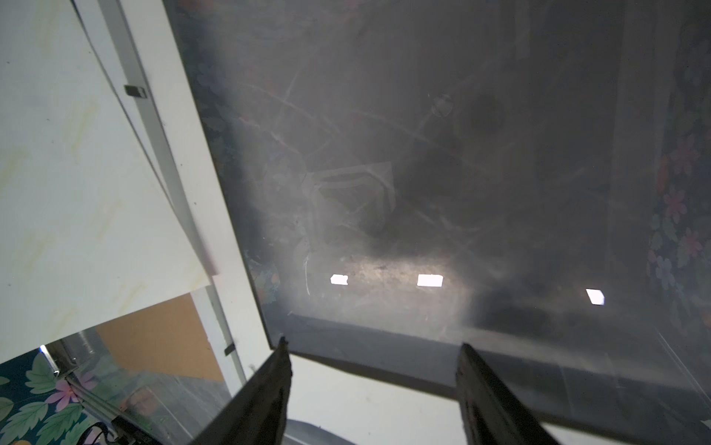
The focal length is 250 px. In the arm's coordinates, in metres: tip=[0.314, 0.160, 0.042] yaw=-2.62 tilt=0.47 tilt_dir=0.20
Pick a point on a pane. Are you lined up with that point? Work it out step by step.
Pane: at (463, 156)
Going straight down, the gripper lands at: (394, 309)
Error right in the picture ≈ 0.024 m
Error up in the picture ≈ 0.068 m
Picture right, in the arm's axes = (cos(yaw), sin(yaw)) = (cos(-2.62), sin(-2.62)) = (-0.867, -0.498)
Picture up, in the arm's axes = (-sin(yaw), cos(yaw)) = (0.498, -0.867)
Move = error right · picture right + error up · picture up = 0.024 · (-0.867, -0.498) + 0.068 · (0.498, -0.867) = (0.013, -0.071) m
Goal = tip + move = (0.314, 0.160) + (0.013, -0.071) = (0.327, 0.089) m
Length of the move = √(0.013² + (-0.071)²) = 0.072 m
Lined up (within 0.02 m)? 0.072 ≥ 0.02, so no
